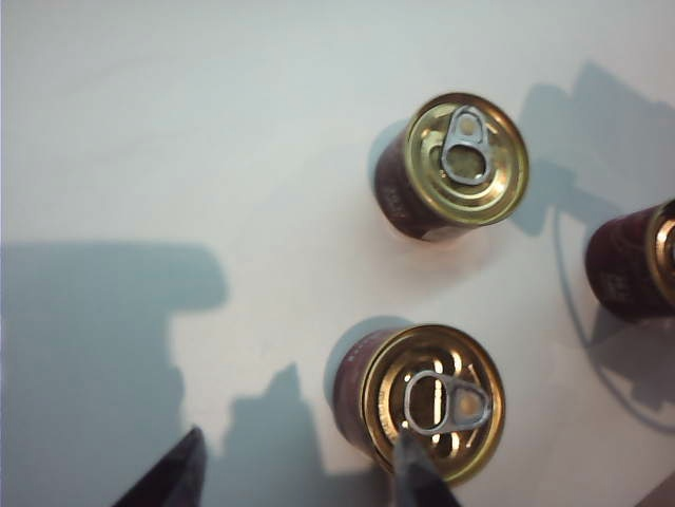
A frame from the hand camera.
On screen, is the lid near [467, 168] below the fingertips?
no

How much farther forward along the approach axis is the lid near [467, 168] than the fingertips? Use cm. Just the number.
11.6

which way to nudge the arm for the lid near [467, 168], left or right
right

